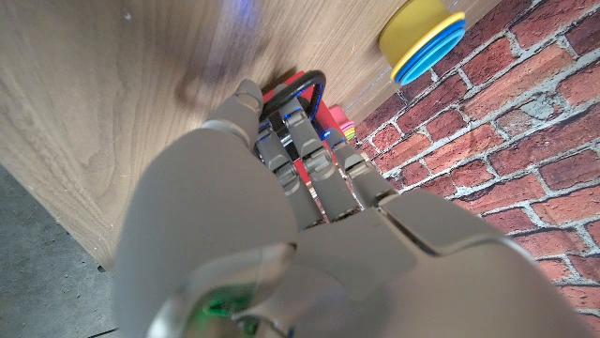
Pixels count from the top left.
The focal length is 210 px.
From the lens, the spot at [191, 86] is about 151 mm away.
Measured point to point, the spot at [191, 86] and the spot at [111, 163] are 92 mm apart.
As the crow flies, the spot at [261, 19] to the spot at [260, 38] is 13 mm.
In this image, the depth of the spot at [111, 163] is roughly 169 mm.
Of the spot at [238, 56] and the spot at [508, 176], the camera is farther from the spot at [508, 176].
